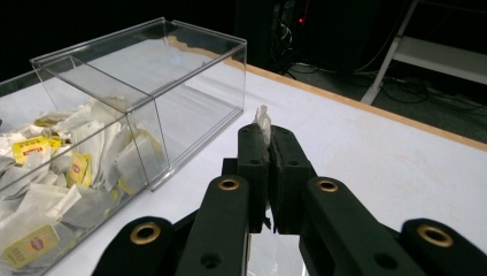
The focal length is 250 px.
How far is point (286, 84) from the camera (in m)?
0.456
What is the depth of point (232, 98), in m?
0.345
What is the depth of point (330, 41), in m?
1.688
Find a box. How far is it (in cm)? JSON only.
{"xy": [76, 163], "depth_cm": 23.1}
